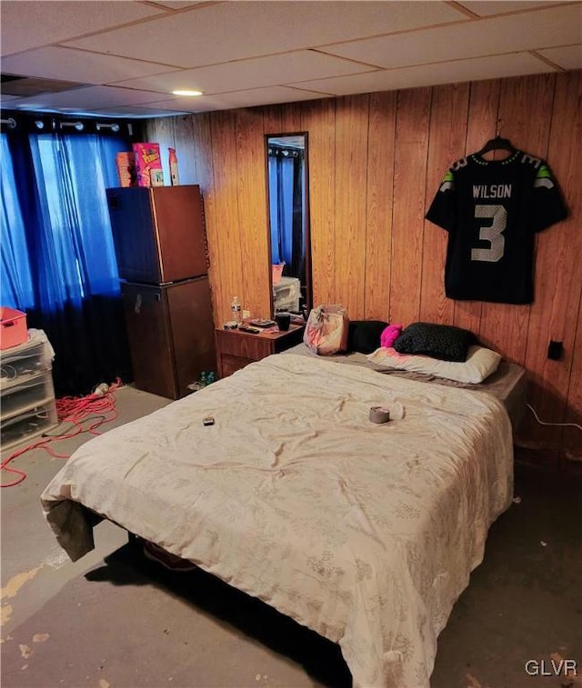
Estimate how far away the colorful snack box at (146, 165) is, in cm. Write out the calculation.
Edges: (145, 142), (151, 187)
True size ~ 35.2 cm
Apparent size = sqrt((151 - 145)**2 + (187 - 142)**2) = 45 px
Focal length ~ 500 px
Depth = focal length * true size / apparent size = 500 * 35.2 / 45 = 391.1 cm
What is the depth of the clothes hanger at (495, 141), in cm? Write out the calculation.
Edges: (476, 151), (515, 151)
True size ~ 21.4 cm
Apparent size = 515 - 476 = 39 px
Depth = focal length * true size / apparent size = 500 * 21.4 / 39 = 274.4 cm
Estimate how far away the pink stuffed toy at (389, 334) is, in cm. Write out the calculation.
Edges: (396, 324), (382, 347)
True size ~ 17.5 cm
Apparent size = sqrt((396 - 382)**2 + (347 - 324)**2) = 27 px
Depth = focal length * true size / apparent size = 500 * 17.5 / 27 = 324.1 cm
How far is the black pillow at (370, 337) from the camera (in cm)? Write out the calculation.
Edges: (348, 324), (388, 324)
True size ~ 26.3 cm
Apparent size = 388 - 348 = 40 px
Depth = focal length * true size / apparent size = 500 * 26.3 / 40 = 328.8 cm
